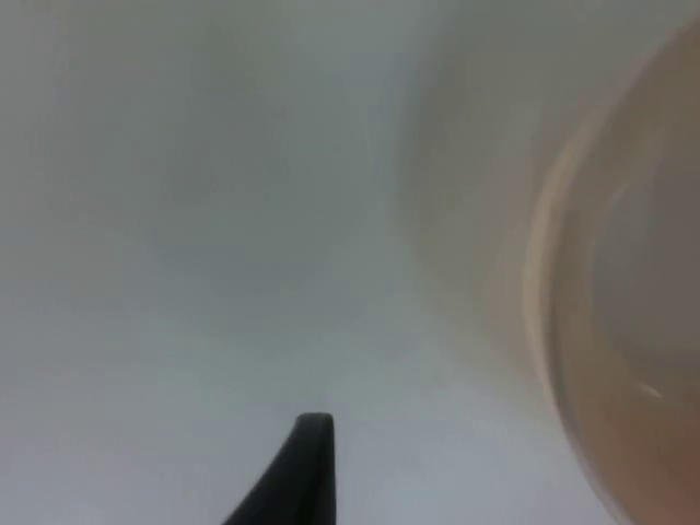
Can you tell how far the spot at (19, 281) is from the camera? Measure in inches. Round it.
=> 8 in.
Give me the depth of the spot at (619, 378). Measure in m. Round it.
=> 0.22 m.
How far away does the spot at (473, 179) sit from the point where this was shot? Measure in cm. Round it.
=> 21 cm.
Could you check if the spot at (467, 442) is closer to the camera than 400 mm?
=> Yes.
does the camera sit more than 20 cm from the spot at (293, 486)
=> No.
